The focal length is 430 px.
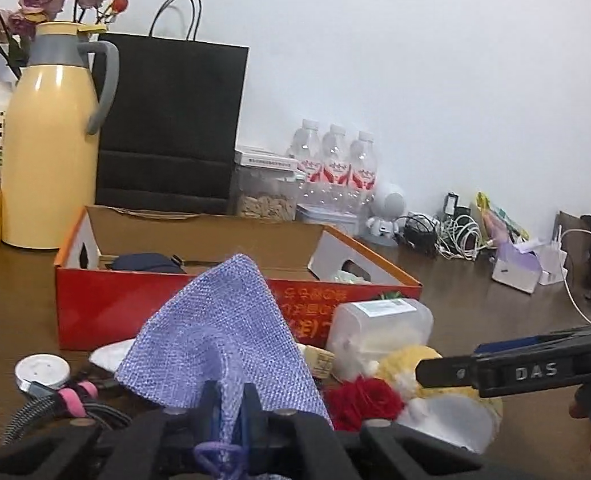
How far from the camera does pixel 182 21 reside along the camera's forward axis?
708 mm

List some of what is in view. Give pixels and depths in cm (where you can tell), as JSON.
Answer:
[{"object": "coiled black cable", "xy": [62, 408]}, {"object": "yellow thermos", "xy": [51, 140], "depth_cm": 46.4}, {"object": "purple fabric pouch", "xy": [222, 340], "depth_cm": 16.2}]

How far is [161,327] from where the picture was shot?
162 millimetres

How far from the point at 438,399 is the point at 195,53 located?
2.030ft

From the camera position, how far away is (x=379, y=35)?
847 millimetres

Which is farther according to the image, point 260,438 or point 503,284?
point 503,284

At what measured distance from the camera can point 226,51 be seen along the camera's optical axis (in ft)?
2.118

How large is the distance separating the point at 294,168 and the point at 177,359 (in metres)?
0.573

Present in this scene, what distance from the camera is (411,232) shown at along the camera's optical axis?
92.7cm

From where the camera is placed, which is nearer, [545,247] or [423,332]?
[423,332]

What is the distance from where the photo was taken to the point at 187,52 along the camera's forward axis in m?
0.635

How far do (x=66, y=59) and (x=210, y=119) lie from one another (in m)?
0.261

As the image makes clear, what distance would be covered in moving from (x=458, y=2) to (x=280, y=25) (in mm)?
484

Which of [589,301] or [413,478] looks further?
[589,301]

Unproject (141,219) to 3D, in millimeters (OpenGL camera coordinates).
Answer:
(-188, 28, -501)

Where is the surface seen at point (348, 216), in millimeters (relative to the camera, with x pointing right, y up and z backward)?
(98, 45, -791)

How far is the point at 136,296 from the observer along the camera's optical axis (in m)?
0.299

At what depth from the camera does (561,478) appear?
0.822 ft
